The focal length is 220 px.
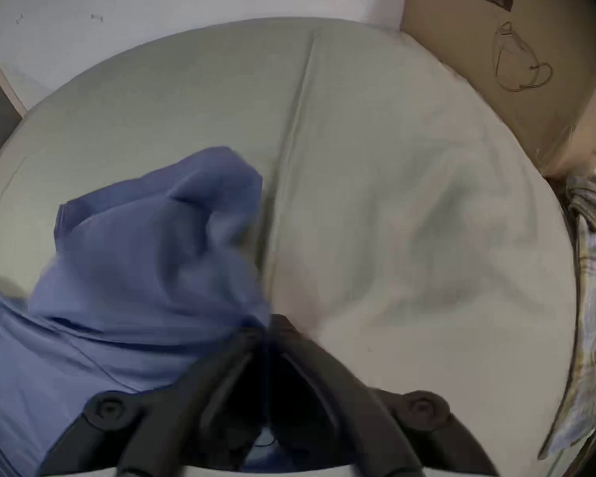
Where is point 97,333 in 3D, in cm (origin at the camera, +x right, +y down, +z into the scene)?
(-12.4, 6.4, 9.4)

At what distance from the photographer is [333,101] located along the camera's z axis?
0.623 ft

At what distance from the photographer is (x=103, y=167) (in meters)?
0.148

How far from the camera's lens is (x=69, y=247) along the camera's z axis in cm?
10.7

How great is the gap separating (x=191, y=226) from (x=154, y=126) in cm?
13.5

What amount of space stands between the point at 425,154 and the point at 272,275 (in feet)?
0.532

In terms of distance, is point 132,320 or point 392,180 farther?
point 392,180

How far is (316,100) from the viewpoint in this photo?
0.189m

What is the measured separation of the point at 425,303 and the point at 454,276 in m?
0.031

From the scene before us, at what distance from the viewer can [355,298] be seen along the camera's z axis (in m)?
0.116

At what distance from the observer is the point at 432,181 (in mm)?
154

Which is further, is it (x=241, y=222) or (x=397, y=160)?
(x=397, y=160)

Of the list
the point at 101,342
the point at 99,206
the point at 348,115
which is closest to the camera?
the point at 101,342

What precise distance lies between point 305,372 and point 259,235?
81 mm

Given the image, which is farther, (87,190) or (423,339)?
(87,190)

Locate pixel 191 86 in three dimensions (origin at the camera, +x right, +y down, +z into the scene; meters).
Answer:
(-0.122, -0.181, 0.204)

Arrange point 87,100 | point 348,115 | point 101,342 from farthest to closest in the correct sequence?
point 87,100, point 348,115, point 101,342

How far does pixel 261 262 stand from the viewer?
121 mm

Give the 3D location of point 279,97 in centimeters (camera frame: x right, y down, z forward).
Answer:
(-1.4, -13.8, 19.0)

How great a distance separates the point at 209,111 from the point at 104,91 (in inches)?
11.25

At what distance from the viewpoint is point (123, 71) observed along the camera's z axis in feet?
0.867

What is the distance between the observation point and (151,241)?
115 millimetres

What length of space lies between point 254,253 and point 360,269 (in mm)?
60
